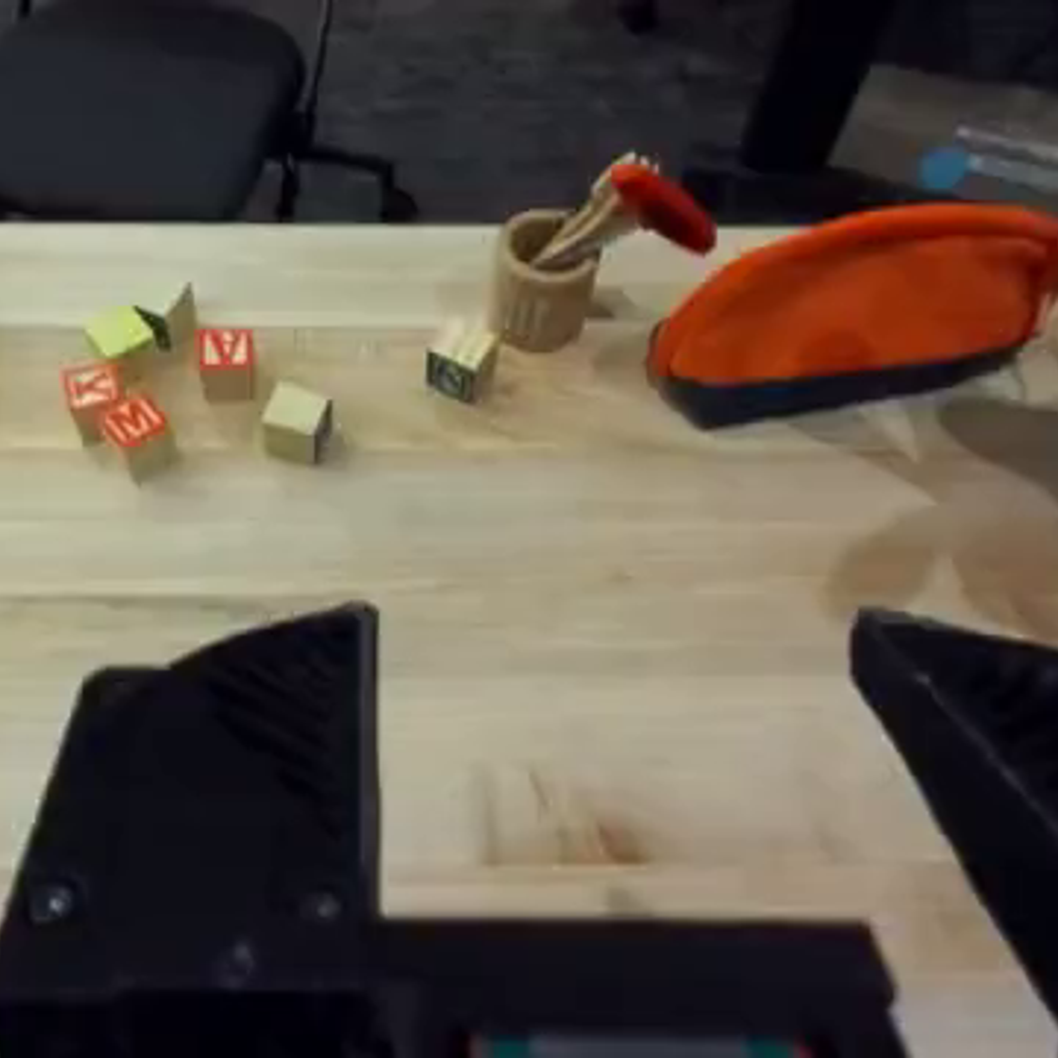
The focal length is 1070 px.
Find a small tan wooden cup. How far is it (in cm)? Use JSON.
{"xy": [542, 298], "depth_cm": 59.8}
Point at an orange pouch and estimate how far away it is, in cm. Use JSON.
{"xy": [880, 307], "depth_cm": 57.9}
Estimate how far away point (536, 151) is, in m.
2.043
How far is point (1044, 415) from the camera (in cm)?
61.3
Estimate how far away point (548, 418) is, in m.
0.610
